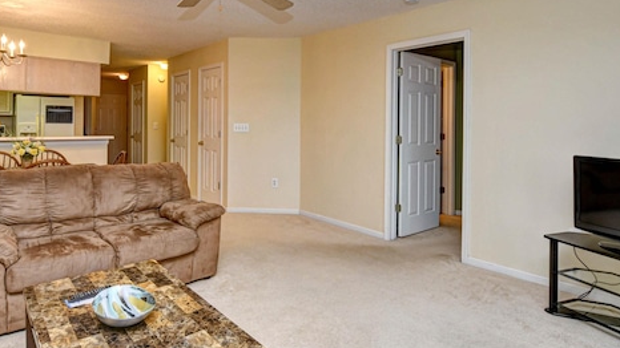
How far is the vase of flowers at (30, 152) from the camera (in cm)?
378.7
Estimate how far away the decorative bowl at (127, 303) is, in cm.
163.0
